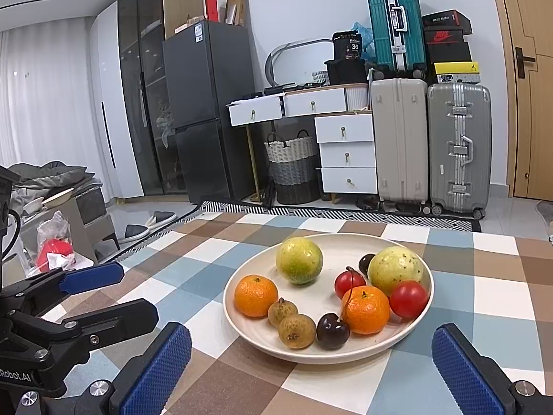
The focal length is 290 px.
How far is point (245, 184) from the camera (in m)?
2.138
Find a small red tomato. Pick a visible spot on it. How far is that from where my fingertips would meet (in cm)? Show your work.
Where the fingertips would meet: at (314, 326), depth ≈ 12.9 cm
Small red tomato: at (408, 299), depth ≈ 22.2 cm
Ahead = object depth - fingertip depth = 22.2 - 12.9 = 9.3 cm
Right of the fingertips ≈ 7.5 cm
Down from the fingertips ≈ 0.6 cm
Distance = √(ahead² + right² + down²) = √(9.3² + 7.5² + 0.6²) = 12.0 cm
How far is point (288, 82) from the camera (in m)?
1.967
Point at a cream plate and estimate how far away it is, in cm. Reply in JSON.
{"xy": [315, 299], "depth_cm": 28.6}
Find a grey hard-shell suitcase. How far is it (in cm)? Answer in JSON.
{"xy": [461, 107], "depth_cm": 120.8}
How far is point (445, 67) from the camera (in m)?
1.249
